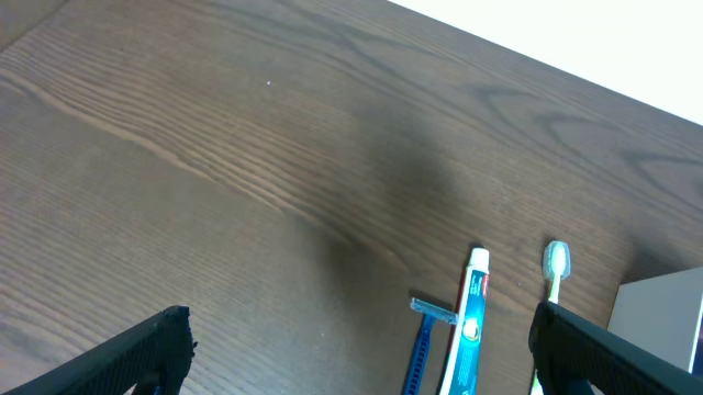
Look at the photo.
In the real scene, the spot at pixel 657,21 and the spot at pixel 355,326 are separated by 46.5 cm, point to point.
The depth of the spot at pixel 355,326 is 32.0 cm.
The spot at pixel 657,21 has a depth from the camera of 39.4 cm.
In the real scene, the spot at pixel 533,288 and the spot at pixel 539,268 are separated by 2.3 cm, point to point.
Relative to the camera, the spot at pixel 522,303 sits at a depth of 34.4 cm.
